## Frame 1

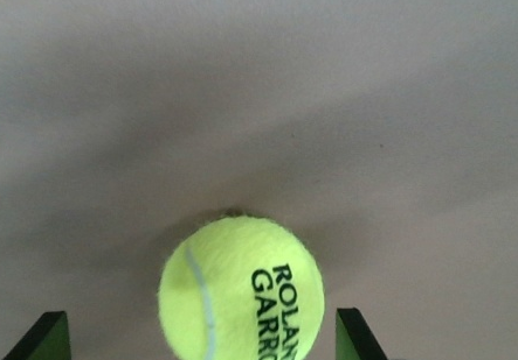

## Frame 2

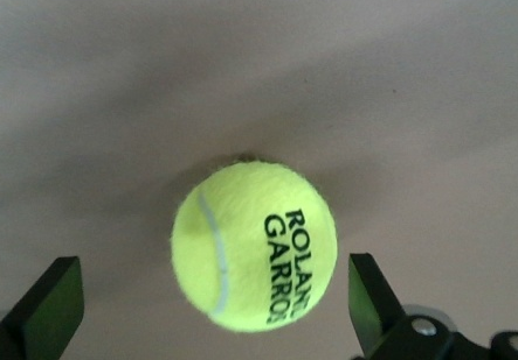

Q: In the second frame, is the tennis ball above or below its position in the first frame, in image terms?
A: above
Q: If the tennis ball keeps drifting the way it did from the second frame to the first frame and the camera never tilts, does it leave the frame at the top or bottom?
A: bottom
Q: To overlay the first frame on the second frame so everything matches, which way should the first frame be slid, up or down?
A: up
